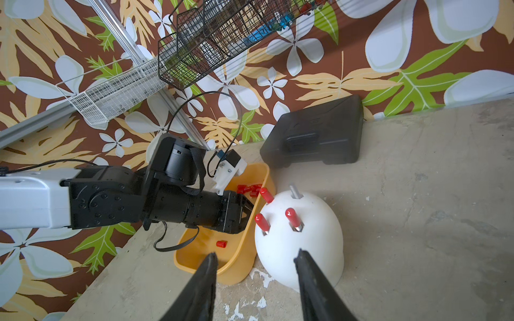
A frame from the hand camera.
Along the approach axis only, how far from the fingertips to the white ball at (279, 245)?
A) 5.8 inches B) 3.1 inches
B)
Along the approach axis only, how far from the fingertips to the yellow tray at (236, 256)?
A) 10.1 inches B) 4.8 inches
B)
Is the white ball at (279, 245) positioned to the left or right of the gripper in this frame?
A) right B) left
A)
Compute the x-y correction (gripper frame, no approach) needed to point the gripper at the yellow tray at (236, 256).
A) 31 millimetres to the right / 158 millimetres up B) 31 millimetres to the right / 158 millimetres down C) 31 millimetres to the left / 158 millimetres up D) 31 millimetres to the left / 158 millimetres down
D)
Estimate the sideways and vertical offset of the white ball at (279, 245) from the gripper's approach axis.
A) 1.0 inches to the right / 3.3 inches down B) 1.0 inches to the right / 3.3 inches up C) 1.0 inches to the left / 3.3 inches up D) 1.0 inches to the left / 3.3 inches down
A)
